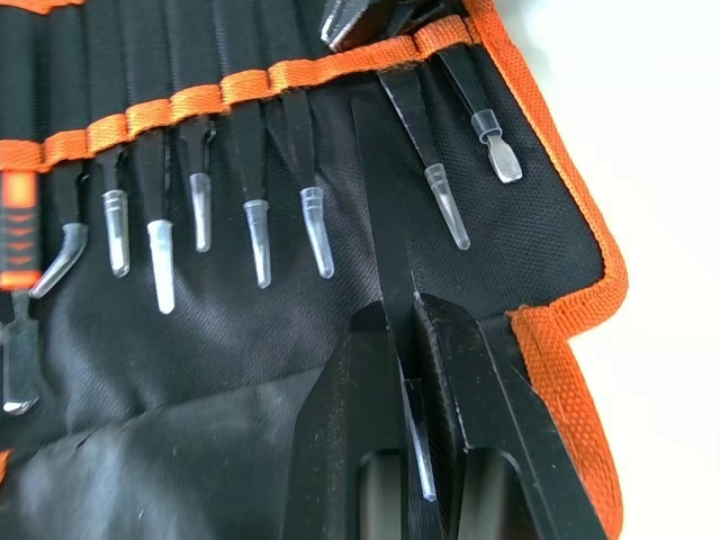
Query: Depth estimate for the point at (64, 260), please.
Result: I'd estimate 127 millimeters.
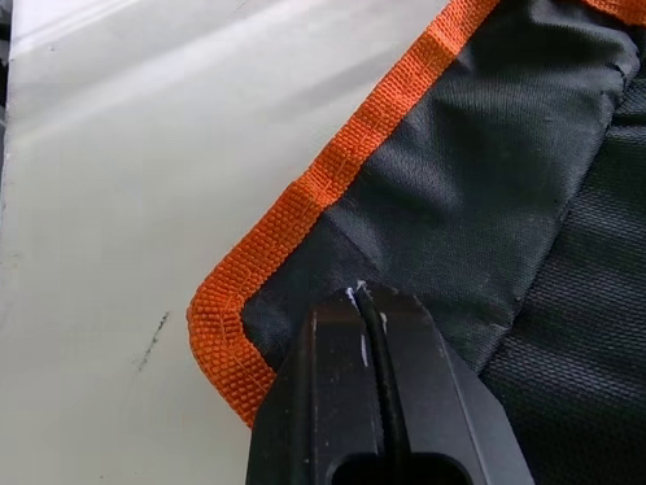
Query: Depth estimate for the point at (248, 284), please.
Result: I'd estimate 107 millimeters.
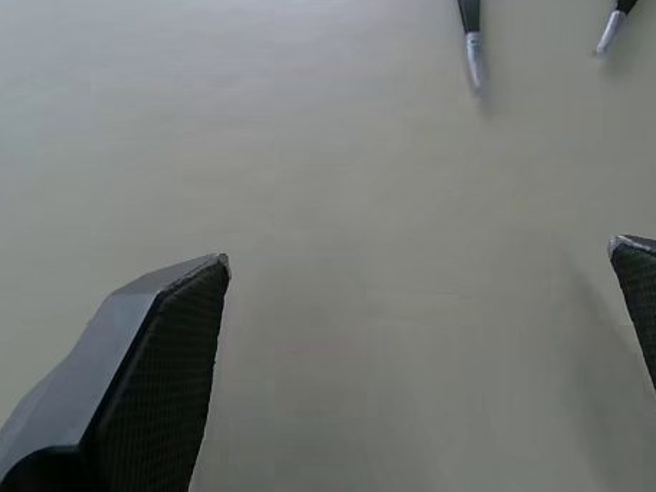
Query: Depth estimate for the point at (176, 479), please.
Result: I'd estimate 77 millimeters.
